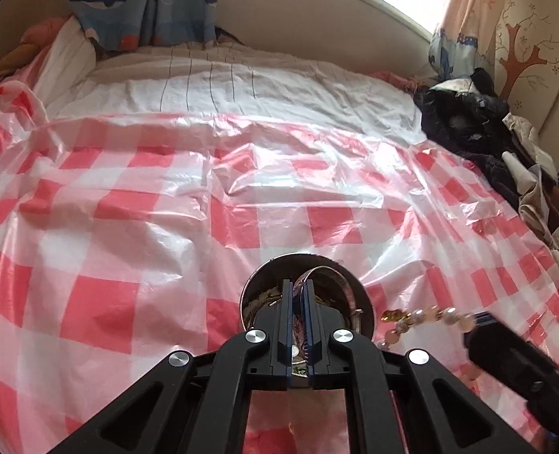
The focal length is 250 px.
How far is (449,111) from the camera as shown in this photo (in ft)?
1.920

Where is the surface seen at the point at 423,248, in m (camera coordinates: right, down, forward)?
(0.169, 0.025, 0.254)

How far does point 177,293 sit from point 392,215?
26.9cm

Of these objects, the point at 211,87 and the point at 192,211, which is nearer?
the point at 192,211

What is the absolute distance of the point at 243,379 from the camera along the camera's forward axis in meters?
0.063

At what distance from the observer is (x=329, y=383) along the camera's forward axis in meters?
0.067

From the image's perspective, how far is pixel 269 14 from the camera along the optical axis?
0.675 m

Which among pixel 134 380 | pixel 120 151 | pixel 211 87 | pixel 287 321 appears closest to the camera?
pixel 287 321

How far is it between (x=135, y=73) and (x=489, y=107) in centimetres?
103.8

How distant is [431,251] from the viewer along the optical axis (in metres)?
0.253

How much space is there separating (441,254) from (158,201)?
0.341 metres

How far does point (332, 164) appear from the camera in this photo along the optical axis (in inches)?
14.66

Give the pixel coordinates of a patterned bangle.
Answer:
[303, 280]

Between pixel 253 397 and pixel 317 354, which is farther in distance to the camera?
pixel 253 397

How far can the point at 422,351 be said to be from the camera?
0.209 feet

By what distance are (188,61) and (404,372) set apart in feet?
2.393

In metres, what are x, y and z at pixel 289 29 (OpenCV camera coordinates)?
(0.026, -0.770, 0.739)

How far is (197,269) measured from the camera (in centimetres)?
19.4

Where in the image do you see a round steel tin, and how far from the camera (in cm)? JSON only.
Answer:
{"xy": [365, 305], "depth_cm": 17.3}
